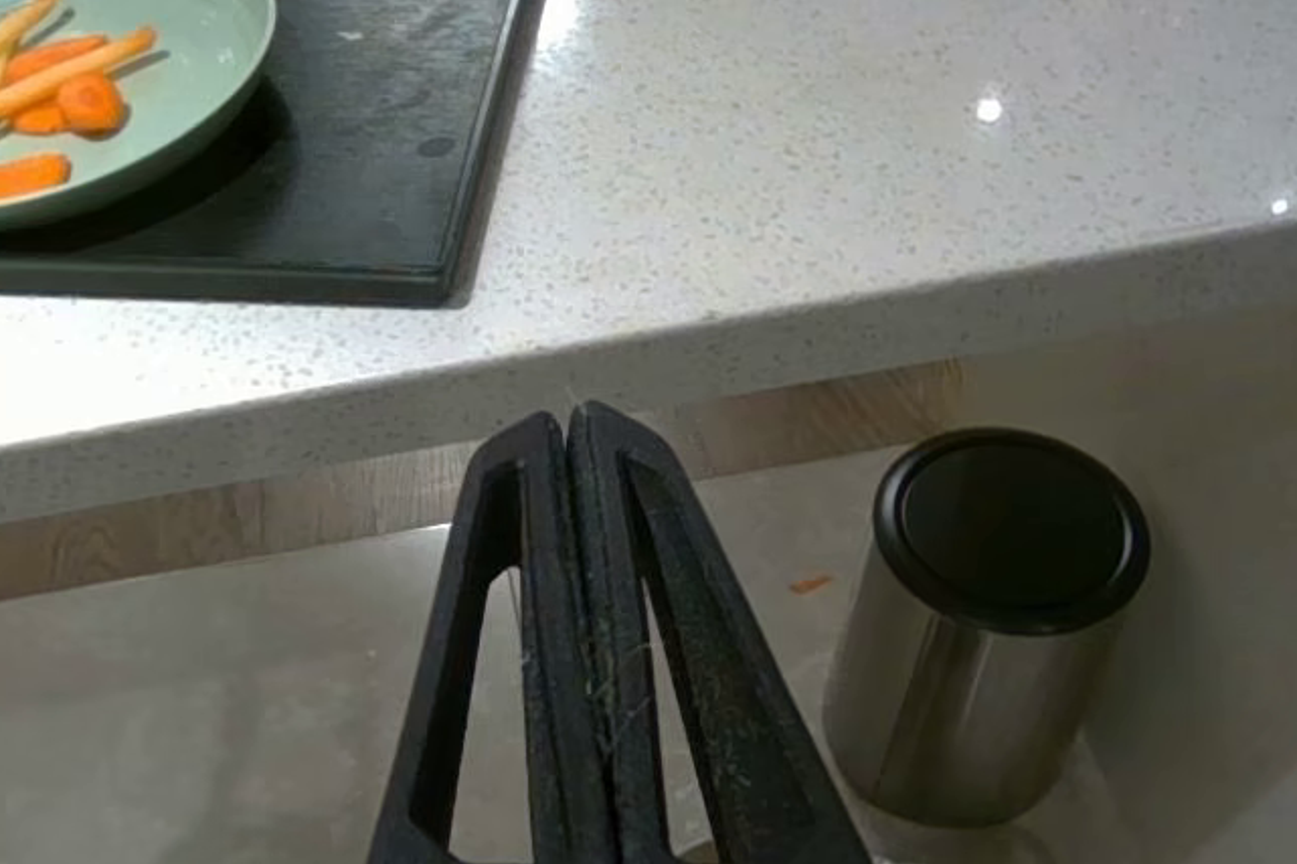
[INFO] the trash bin near column 1012, row 537 real width: 19.5 centimetres
[INFO] the black tray near column 320, row 209 distance from viewpoint: 47.4 centimetres
[INFO] estimated 3D distance, the trash bin near column 1012, row 537 to the black tray near column 320, row 209: 74.5 centimetres
